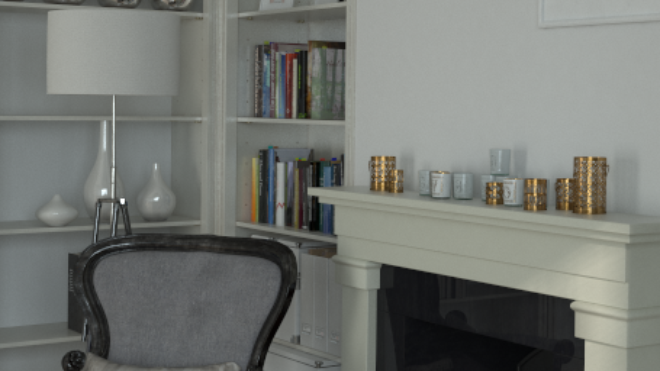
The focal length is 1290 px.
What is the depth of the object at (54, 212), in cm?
475.2
